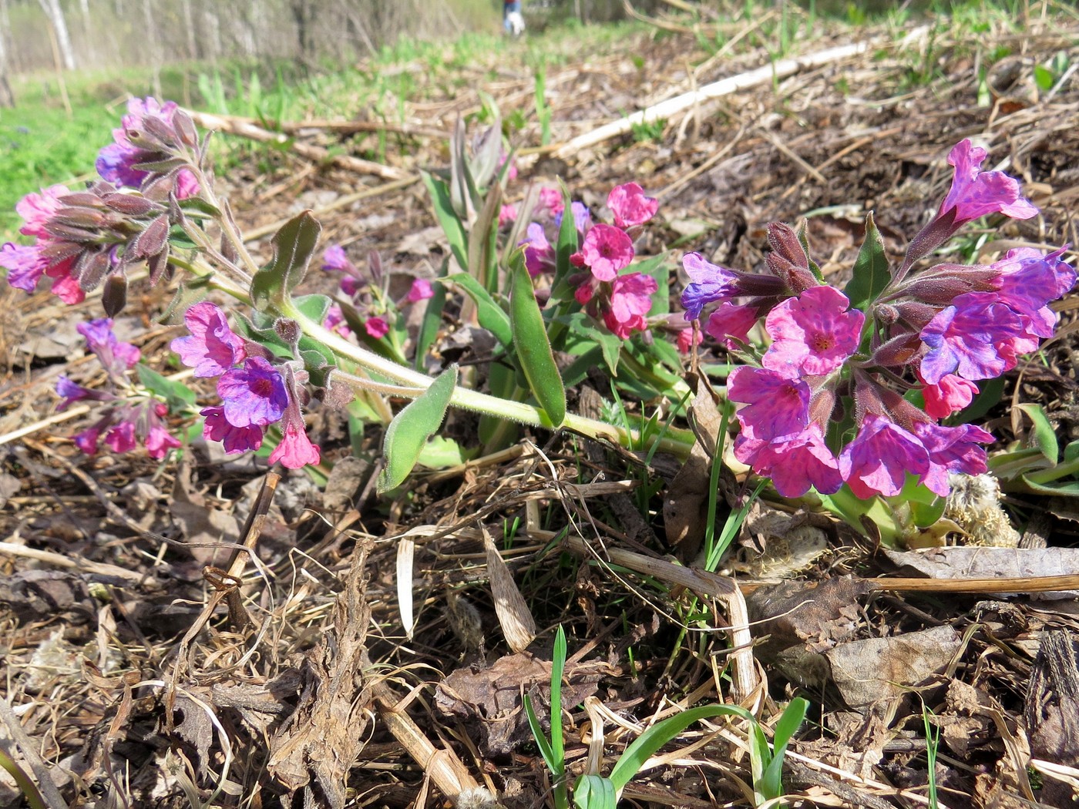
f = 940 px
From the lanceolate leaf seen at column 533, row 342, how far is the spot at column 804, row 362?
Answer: roughly 66 millimeters
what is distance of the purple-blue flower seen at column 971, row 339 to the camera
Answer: roughly 138 millimeters
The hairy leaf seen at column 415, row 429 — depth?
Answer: roughly 170 millimeters
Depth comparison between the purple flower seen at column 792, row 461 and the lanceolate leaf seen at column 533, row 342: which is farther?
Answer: the lanceolate leaf
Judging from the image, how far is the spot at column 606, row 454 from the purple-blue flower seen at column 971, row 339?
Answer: roughly 85 millimeters
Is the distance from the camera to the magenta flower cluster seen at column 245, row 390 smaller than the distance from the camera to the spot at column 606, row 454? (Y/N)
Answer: Y
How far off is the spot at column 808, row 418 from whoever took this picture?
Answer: roughly 140 millimeters
